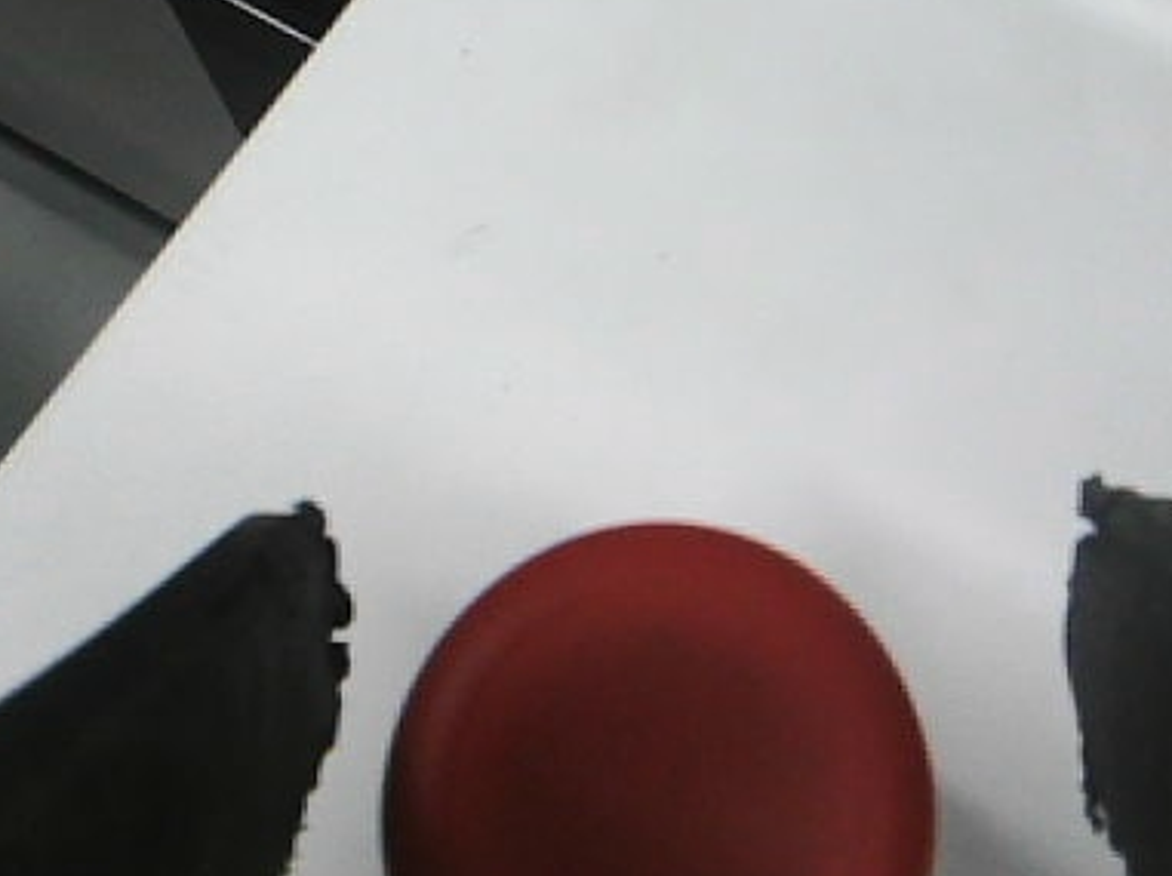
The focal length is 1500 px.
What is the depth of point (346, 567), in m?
0.18
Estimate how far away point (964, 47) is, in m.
0.21
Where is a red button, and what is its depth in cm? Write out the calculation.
Location: (662, 785)
Opposite edges: (386, 791), (930, 791)
Apparent span = 930 - 386 = 544 px
True span ≈ 3.8 cm
Distance = focal length · true span / apparent span = 1500 · 3.8 / 544 = 10.5 cm
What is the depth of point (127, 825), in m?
0.08
